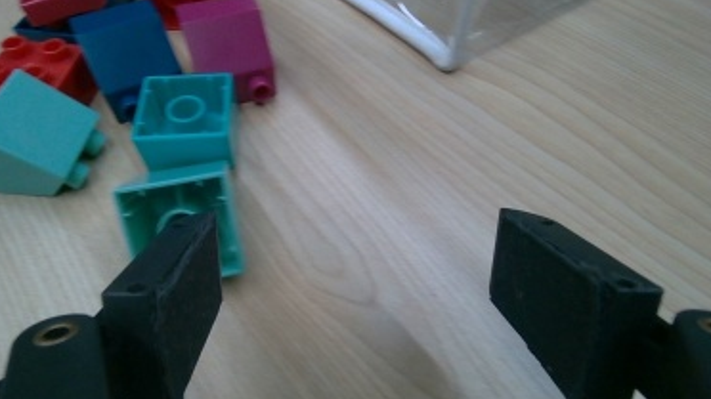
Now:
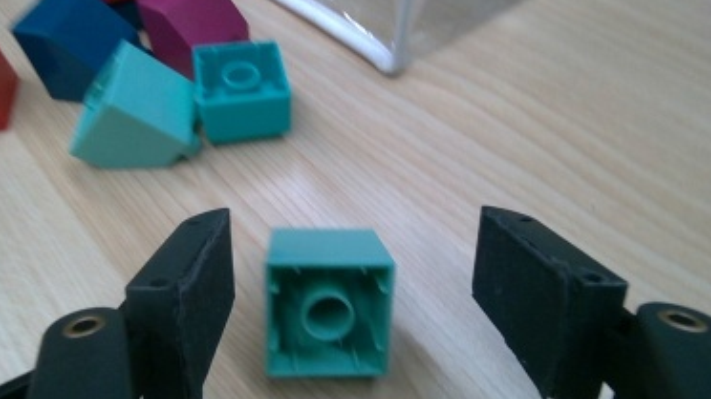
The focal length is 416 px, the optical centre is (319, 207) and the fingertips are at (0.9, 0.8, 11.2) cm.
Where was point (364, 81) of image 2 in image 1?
[420, 75]
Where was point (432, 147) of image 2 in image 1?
[484, 144]
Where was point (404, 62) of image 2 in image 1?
[461, 59]
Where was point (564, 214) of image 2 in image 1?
[616, 217]
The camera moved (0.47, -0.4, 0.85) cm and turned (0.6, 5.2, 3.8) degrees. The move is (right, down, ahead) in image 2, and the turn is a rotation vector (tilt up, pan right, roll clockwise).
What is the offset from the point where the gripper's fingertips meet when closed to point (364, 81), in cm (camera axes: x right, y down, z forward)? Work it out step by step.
Same point in image 1: (420, 75)
Lens distortion: small
Without the rotation = (420, 75) rotated by (-0.6, -5.2, -3.8) degrees = (372, 77)
Shift in x = 372 - 364 = 8 px, too small to triangulate
Estimated depth ~ 18.5 cm
Right of the camera = (x - centre x) * depth / focal length = (364 - 319) * 18.5 / 416 = 2.0 cm
Down from the camera = (y - centre y) * depth / focal length = (81 - 207) * 18.5 / 416 = -5.6 cm
Offset = (right, down, depth) - fingertips = (2.0, -5.6, 18.5) - (0.9, 0.8, 11.2) = (1.1, -6.4, 7.3) cm
Would closing now pinch that exact spot? no
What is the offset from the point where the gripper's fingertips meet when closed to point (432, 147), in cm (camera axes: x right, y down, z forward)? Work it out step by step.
Same point in image 1: (484, 144)
Lens distortion: small
Without the rotation = (484, 144) rotated by (-0.6, -5.2, -3.8) degrees = (437, 141)
Shift in y = 141 - 147 = -6 px, too small to triangulate
Estimated depth ~ 16.5 cm
Right of the camera = (x - centre x) * depth / focal length = (432 - 319) * 16.5 / 416 = 4.5 cm
Down from the camera = (y - centre y) * depth / focal length = (147 - 207) * 16.5 / 416 = -2.4 cm
Offset = (right, down, depth) - fingertips = (4.5, -2.4, 16.5) - (0.9, 0.8, 11.2) = (3.6, -3.2, 5.3) cm
Would closing now pinch that exact spot? no
